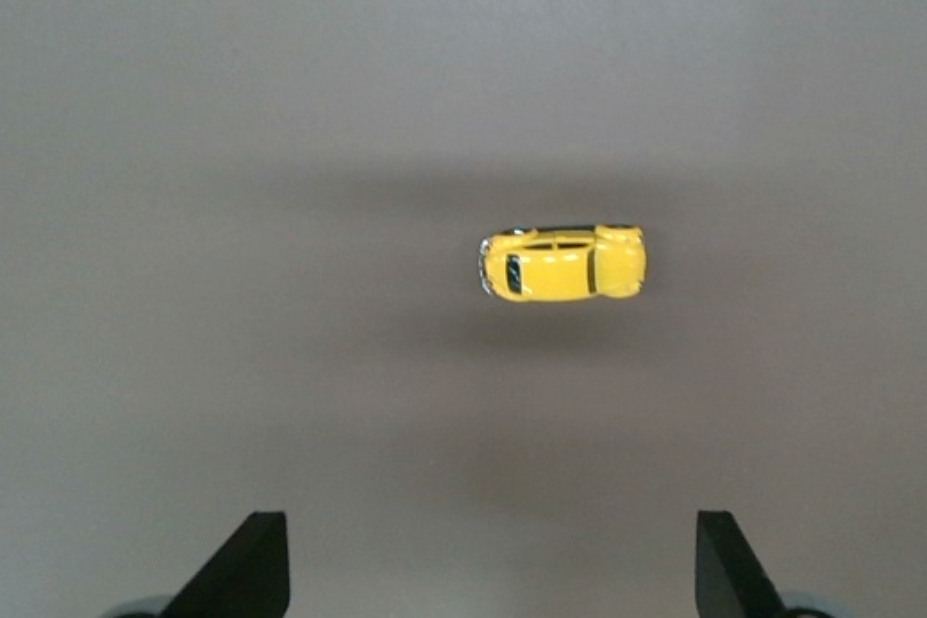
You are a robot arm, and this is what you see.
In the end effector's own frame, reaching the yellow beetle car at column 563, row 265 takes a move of 26 mm to the right, 36 mm up and 276 mm forward.
